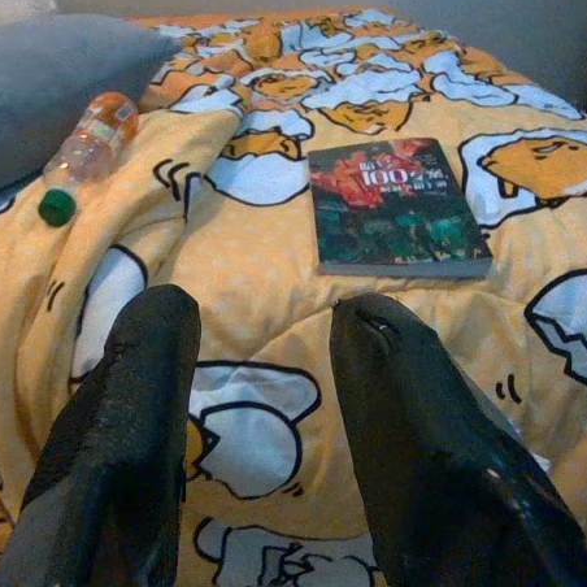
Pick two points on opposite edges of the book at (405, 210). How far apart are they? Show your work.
Real size ≈ 14.2 cm
Opposite edges: (316, 216), (469, 207)
Size in the image = √((469 - 316)² + (216 - 207)²) = 153 px
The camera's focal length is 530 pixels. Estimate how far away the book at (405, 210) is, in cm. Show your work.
Distance = focal length × real size / size in the image = 530 × 14.2 / 153 = 49.2 cm
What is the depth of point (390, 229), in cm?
49.2
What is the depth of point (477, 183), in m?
0.531
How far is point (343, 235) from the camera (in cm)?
49.4
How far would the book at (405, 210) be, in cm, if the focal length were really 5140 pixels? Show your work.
Distance = focal length × real size / size in the image = 5140 × 14.2 / 153 = 477.0 cm
